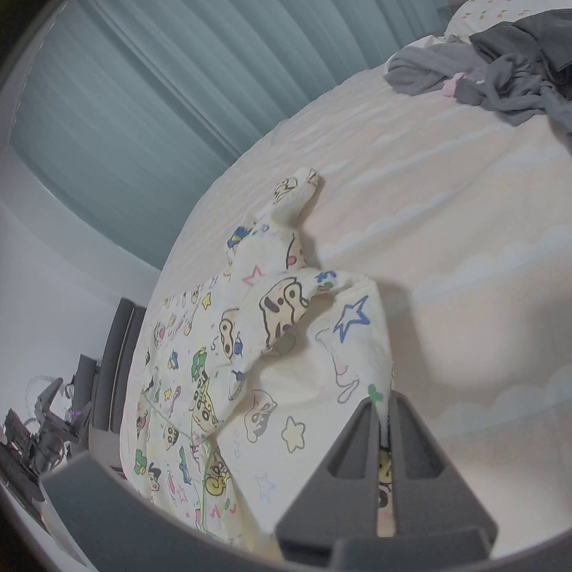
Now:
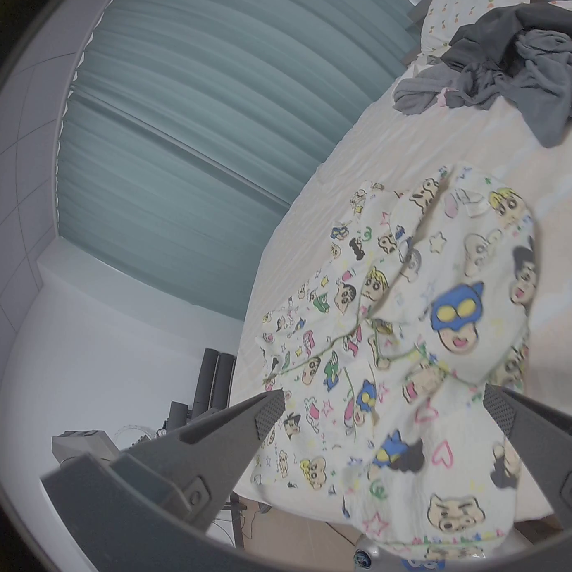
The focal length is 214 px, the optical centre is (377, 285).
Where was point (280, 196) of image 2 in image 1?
[233, 144]
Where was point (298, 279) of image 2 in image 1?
[201, 270]
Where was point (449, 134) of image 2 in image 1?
[444, 140]
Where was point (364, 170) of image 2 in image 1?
[315, 148]
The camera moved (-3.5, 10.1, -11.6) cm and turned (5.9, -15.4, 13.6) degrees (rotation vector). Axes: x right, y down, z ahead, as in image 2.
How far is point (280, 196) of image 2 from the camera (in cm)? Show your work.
Same point in image 1: (233, 144)
Lens distortion: too large to triangulate
Depth ≈ 147.8 cm
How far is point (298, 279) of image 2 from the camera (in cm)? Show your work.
Same point in image 1: (201, 270)
Lens distortion: too large to triangulate
Depth ≈ 55.9 cm
